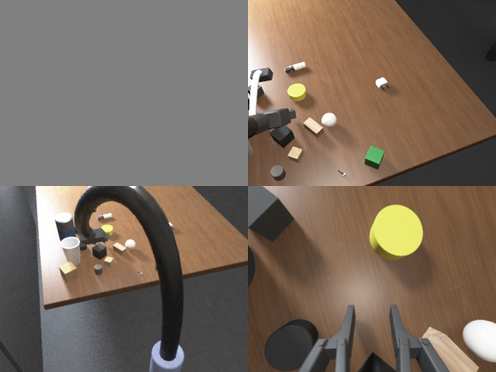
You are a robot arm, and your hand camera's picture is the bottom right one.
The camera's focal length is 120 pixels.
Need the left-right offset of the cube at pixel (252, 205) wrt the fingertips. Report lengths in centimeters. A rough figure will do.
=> 9 cm left
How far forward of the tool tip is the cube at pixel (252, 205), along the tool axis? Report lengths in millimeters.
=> roughly 29 mm
